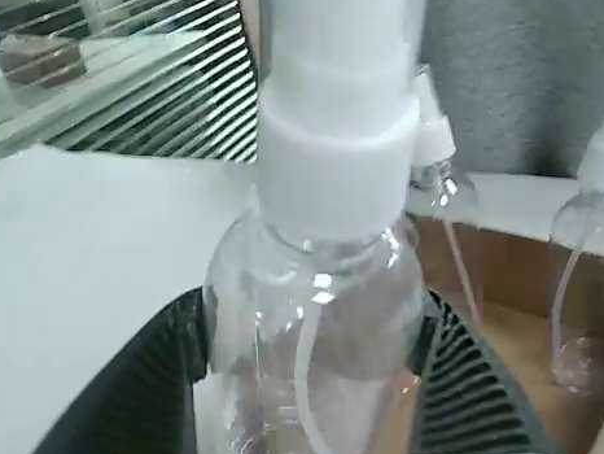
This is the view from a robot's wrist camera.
What is the depth value of the bottle seen at (311, 301)? Answer in a sentence. That's 109 mm.
Please compare the point at (351, 157) and the point at (283, 302) and say which is nearer to the camera. Tell me briefly. The point at (351, 157).
Depth ordering question: the point at (289, 105) in front of the point at (572, 252) relative to the camera? Write 1 for yes and 0 for no. 1
how far away is the point at (443, 222) from the camera in this shot
Tell me briefly. About 278 mm from the camera.
